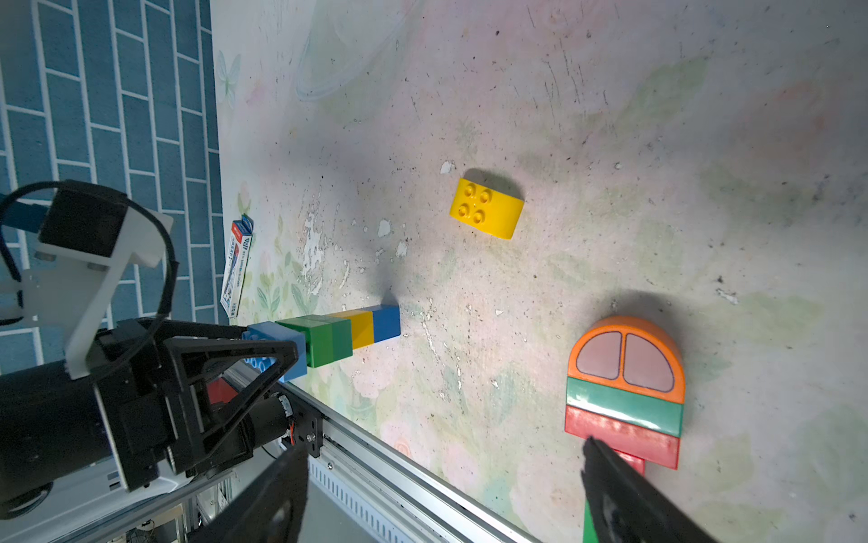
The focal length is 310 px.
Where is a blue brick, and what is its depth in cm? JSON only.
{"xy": [131, 50], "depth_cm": 54.9}
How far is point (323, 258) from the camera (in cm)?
42.9
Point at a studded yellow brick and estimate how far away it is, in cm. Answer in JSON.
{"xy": [483, 208], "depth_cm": 24.9}
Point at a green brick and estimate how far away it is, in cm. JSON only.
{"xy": [646, 412], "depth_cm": 17.9}
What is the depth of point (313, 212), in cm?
43.6
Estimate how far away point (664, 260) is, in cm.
19.5
